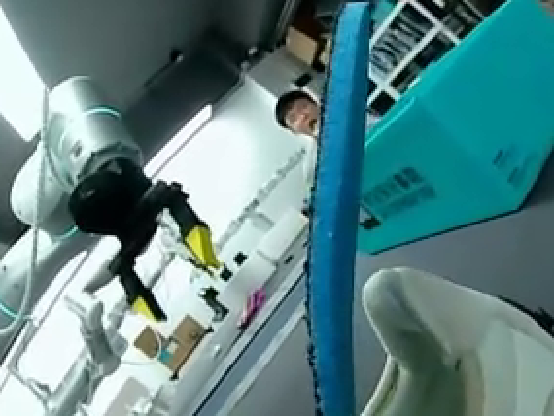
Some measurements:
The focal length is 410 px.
* **real distance the surface at (x=267, y=70) to the surface at (x=245, y=331):** 461 centimetres.
* **real distance the surface at (x=440, y=117) to the surface at (x=20, y=207):** 55 centimetres.
* **real distance the surface at (x=193, y=49) to the surface at (x=523, y=12):** 537 centimetres.
* **range to the surface at (x=440, y=117):** 33 centimetres.
* **depth margin the surface at (x=193, y=49) over the surface at (x=20, y=207):** 469 centimetres.
